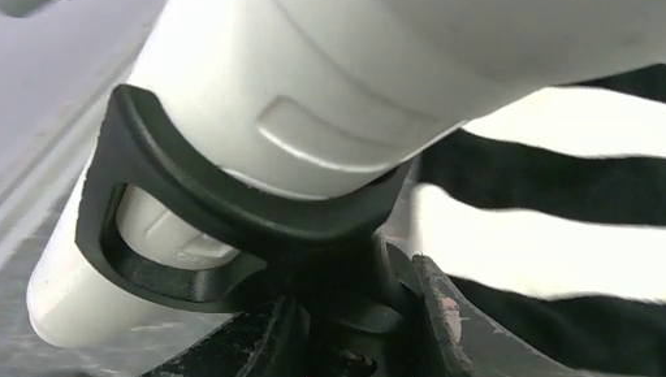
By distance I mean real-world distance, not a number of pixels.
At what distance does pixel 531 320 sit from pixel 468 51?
0.258m

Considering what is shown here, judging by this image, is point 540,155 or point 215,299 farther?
point 540,155

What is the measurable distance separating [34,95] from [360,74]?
0.411 metres

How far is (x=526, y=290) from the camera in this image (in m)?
0.297

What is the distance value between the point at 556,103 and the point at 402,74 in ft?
1.165

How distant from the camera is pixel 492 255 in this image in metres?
0.307

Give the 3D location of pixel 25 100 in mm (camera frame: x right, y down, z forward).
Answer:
(-215, -61, 408)

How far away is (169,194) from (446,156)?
0.946 ft

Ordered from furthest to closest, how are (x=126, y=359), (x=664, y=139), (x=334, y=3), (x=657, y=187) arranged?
(x=664, y=139), (x=657, y=187), (x=126, y=359), (x=334, y=3)

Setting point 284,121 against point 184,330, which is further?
point 184,330

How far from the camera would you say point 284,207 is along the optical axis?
7.8cm

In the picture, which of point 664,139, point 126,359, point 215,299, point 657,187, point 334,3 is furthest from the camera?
point 664,139

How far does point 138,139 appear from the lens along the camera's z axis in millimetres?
75

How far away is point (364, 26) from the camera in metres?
0.061

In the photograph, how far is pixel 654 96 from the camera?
0.382 metres

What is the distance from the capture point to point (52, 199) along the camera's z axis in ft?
1.157

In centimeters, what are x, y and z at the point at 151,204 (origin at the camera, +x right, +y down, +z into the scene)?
(-2.6, 0.2, 8.4)

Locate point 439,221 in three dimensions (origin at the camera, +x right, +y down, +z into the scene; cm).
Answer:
(6.0, 1.9, 31.6)

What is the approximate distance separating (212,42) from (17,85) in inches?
15.23

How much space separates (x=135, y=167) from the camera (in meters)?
0.078

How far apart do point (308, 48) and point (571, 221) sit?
0.301m

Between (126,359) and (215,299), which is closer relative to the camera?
(215,299)

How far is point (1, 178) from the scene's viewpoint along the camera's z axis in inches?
14.95
